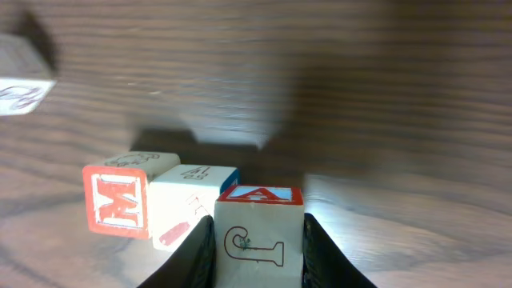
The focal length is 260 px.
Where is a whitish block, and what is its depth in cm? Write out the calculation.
Position in the image: (258, 211)
Endpoints: (215, 236), (302, 236)
Size in the image = 302 − 215 = 87 px
Actual size ≈ 2.8 cm
Distance from the camera = focal length × actual size ÷ size in the image = 260 × 2.8 ÷ 87 = 8.4 cm
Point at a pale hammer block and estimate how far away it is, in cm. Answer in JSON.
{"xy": [27, 82], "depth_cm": 12.5}
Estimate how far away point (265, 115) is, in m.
0.119
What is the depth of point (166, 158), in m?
0.126
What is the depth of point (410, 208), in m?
0.114
